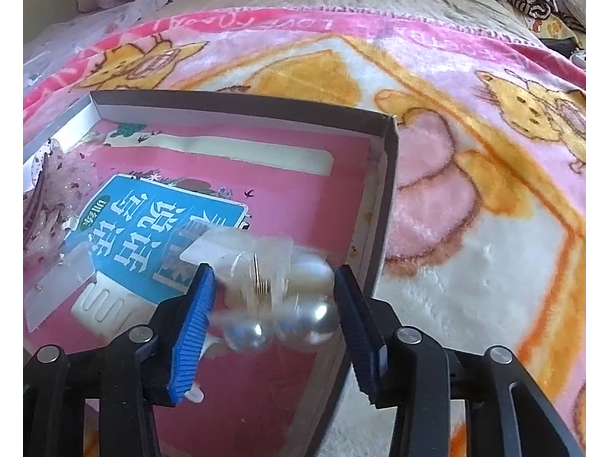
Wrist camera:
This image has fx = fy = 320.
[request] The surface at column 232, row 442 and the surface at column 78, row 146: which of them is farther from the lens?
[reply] The surface at column 78, row 146
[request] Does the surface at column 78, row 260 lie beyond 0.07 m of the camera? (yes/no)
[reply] Yes
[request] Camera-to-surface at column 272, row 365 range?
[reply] About 0.143 m
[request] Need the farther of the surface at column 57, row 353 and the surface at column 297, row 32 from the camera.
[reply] The surface at column 297, row 32
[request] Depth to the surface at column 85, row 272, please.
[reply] About 0.152 m
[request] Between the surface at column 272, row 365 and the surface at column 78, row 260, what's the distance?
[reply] About 0.129 m
